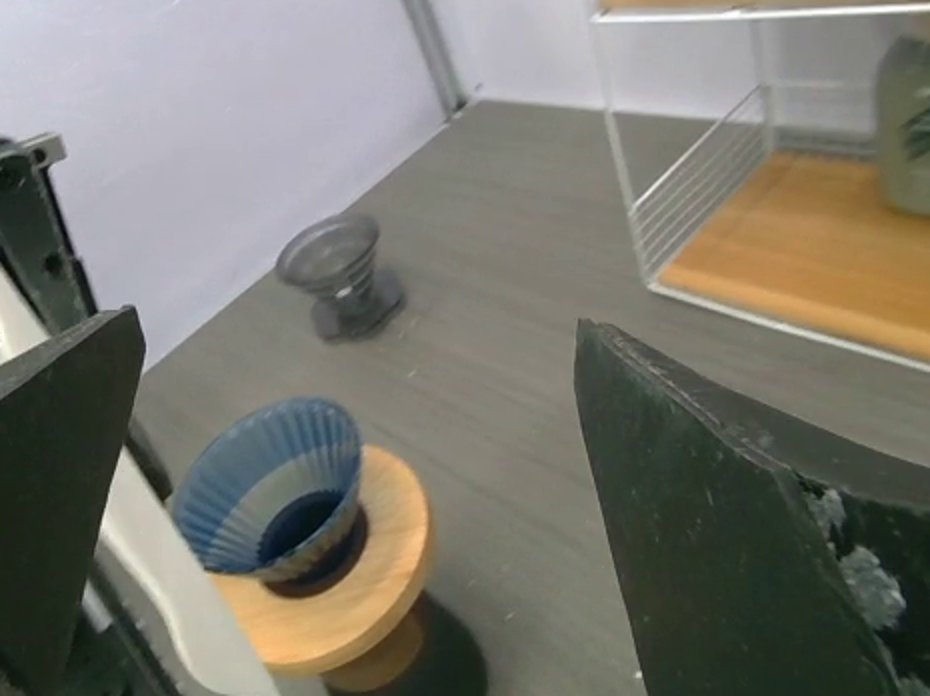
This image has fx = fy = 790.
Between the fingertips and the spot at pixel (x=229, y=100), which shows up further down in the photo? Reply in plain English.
The fingertips are further down in the photo.

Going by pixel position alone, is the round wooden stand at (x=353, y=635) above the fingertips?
No.

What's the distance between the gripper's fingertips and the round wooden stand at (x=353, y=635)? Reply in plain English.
Distance is 236 millimeters.

